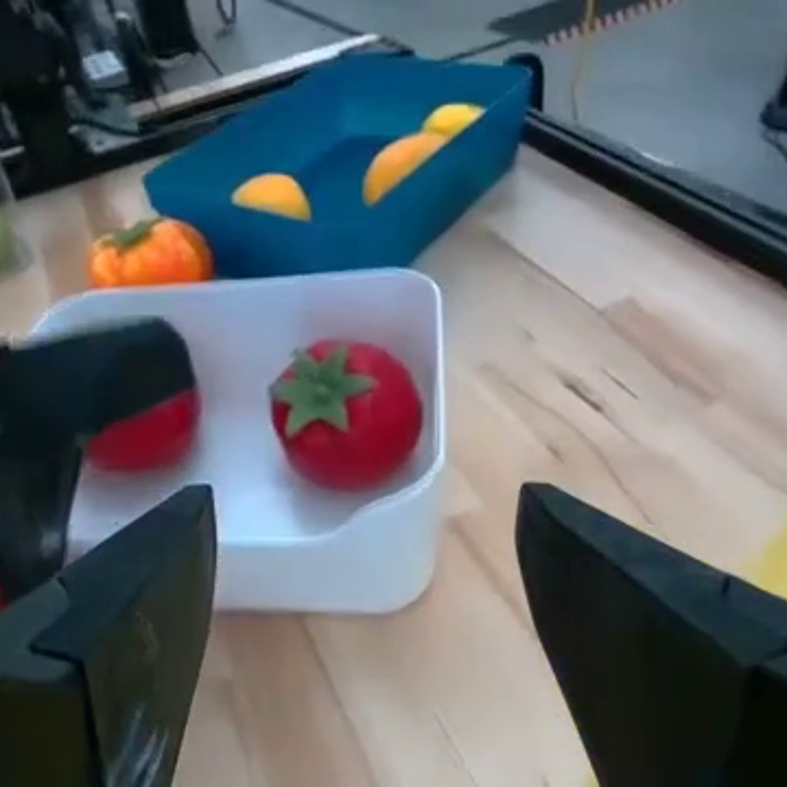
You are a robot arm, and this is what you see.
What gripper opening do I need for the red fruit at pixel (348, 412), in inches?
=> 2.5 inches
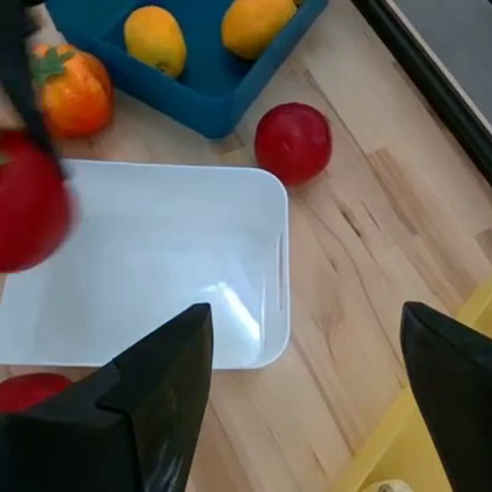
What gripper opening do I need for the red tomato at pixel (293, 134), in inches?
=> 2.5 inches
